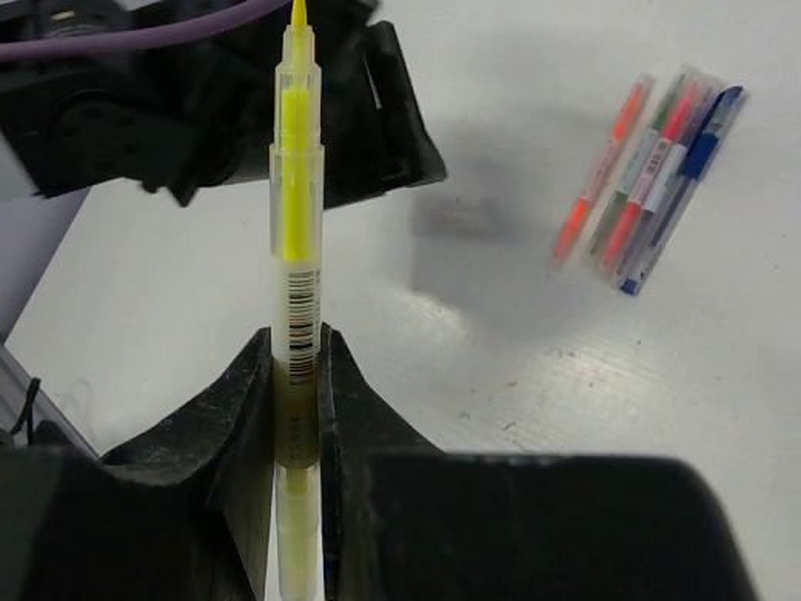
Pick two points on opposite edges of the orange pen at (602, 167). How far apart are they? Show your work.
Real size ~ 14.9 cm
Opposite edges: (555, 264), (648, 76)
Size in the image = sqrt((648 - 555)**2 + (264 - 76)**2) = 210 px
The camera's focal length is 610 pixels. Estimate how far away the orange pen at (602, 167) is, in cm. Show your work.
Distance from the camera = focal length * real size / size in the image = 610 * 14.9 / 210 = 43.3 cm
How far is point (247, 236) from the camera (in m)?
0.59
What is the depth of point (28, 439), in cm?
64.7
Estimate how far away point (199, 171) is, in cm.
27.6
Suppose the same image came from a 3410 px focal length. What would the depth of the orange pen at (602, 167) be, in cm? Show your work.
Distance from the camera = focal length * real size / size in the image = 3410 * 14.9 / 210 = 241.9 cm
